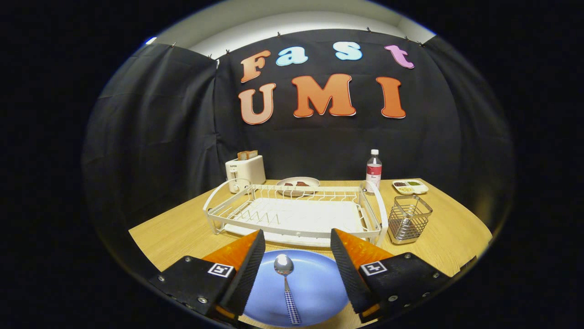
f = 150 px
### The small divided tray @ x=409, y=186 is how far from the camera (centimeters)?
Approximately 52.2 centimeters

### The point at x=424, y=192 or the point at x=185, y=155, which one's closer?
The point at x=424, y=192

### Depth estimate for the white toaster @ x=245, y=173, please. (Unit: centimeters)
Approximately 60.6 centimeters

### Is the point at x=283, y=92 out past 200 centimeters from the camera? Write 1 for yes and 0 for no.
0

